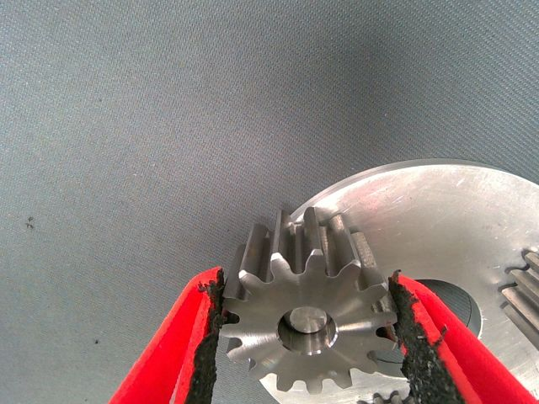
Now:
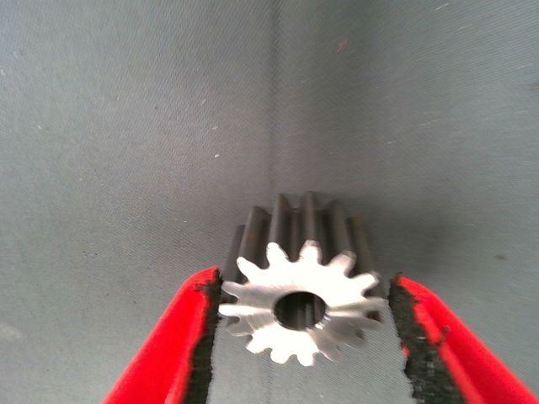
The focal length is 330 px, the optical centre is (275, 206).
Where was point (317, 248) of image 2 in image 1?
moved
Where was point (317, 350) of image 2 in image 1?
moved
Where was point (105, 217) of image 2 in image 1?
out of view
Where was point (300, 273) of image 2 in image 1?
moved
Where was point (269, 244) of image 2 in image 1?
moved
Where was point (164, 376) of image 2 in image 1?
on the gripper
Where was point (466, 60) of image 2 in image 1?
out of view
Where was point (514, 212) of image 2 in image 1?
[63, 307]
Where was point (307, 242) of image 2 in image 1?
moved
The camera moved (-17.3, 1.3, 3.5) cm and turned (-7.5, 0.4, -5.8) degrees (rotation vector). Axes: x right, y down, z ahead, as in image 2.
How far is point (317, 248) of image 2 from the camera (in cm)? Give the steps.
In image 1: it moved, so can't triangulate
Depth by eye ≈ 8.2 cm
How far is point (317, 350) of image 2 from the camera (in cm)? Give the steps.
In image 1: it moved, so can't triangulate
Depth by eye ≈ 9.6 cm
